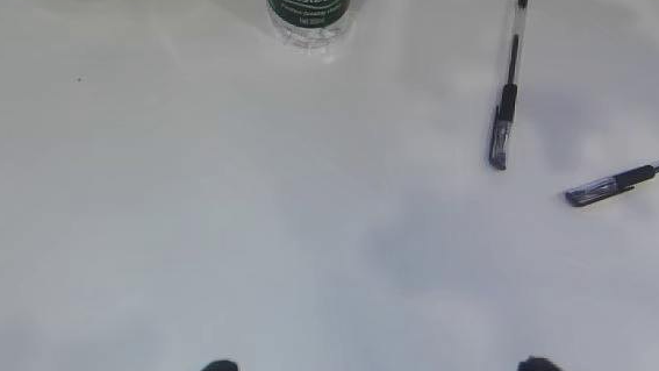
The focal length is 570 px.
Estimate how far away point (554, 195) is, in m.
0.404
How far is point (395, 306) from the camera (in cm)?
37.0
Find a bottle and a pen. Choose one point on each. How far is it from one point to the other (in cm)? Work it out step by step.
Bottle: pixel (312, 18), depth ≈ 38.7 cm
Pen: pixel (505, 108), depth ≈ 41.2 cm
Difference across the image ≈ 14.7 cm
Depth difference = 41.2 − 38.7 = 2.5 cm
Distance = √(difference across the image² + depth difference²) = √(14.7² + 2.5²) = 14.9 cm
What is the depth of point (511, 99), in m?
0.415
